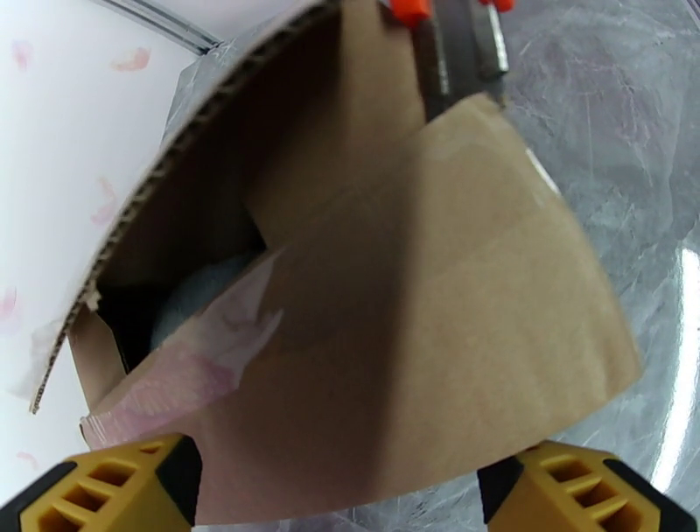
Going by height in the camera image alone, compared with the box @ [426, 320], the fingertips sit lower.
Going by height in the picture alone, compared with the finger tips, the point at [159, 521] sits lower.
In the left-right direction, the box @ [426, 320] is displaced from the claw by 0.5 inches right.
